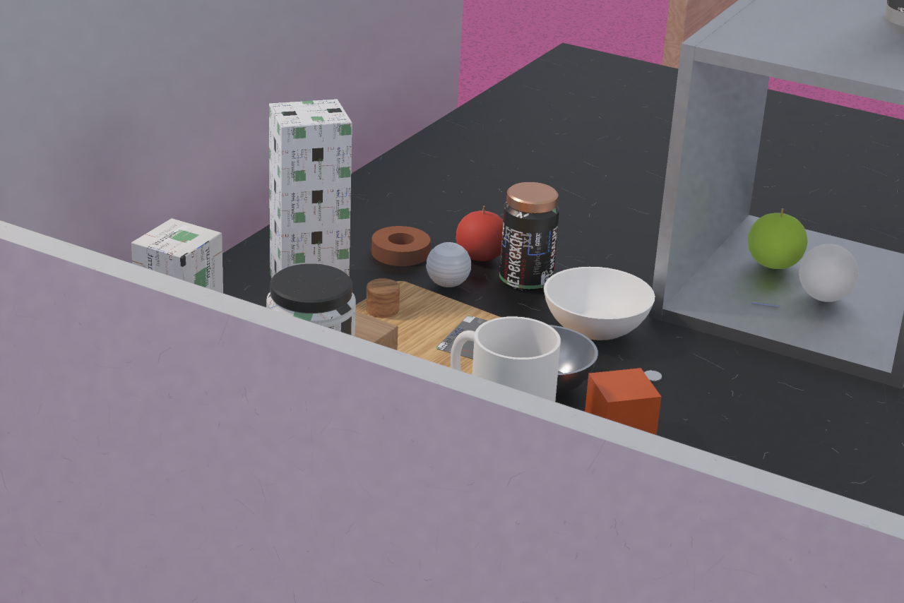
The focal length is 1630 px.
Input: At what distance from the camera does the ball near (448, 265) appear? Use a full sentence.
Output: The range from the camera to the ball near (448, 265) is 1.87 meters.
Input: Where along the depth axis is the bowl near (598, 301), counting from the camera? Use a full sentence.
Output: From the lens, the bowl near (598, 301) is about 1.87 meters away.
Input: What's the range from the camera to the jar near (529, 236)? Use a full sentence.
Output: The depth of the jar near (529, 236) is 1.87 meters.
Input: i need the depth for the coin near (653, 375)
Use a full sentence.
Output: Along the camera's viewing axis, the coin near (653, 375) is 1.75 meters out.
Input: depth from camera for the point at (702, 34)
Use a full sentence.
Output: The point at (702, 34) sits 1.74 meters from the camera.
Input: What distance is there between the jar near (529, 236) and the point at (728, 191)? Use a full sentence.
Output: The jar near (529, 236) and the point at (728, 191) are 0.27 meters apart.
